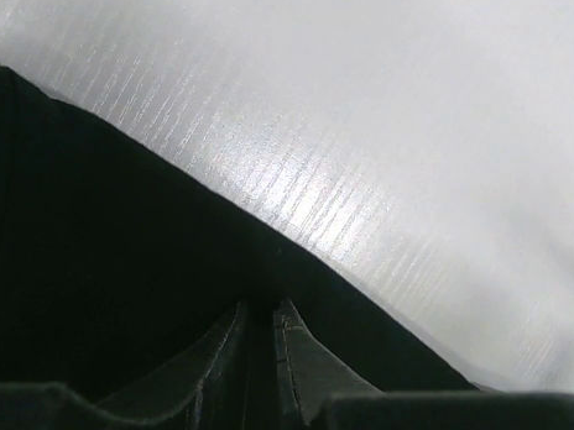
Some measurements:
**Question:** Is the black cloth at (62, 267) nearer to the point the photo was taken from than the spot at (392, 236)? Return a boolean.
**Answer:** true

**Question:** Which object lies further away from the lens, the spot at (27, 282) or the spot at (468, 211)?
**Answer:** spot at (468, 211)

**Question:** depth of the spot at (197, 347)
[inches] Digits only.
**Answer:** 3.9

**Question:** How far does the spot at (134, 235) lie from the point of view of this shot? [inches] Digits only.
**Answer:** 4.8

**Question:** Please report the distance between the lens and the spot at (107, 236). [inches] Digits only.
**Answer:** 4.7

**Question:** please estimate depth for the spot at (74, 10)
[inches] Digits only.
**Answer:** 4.5

